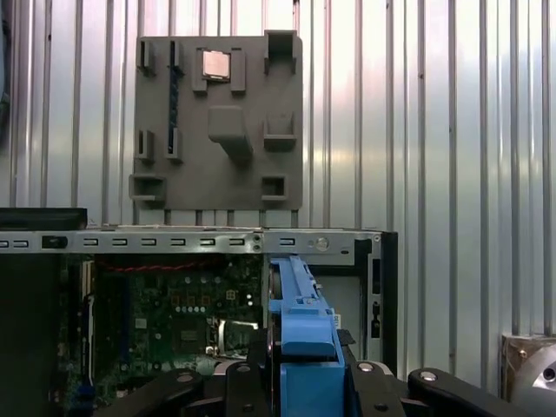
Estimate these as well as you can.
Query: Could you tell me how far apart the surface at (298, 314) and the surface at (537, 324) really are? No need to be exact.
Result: 18 inches
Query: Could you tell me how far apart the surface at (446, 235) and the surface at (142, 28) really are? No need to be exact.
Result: 19 inches
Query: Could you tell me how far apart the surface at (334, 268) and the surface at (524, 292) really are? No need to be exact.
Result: 12 inches
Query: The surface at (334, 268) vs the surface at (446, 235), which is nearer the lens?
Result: The surface at (334, 268)
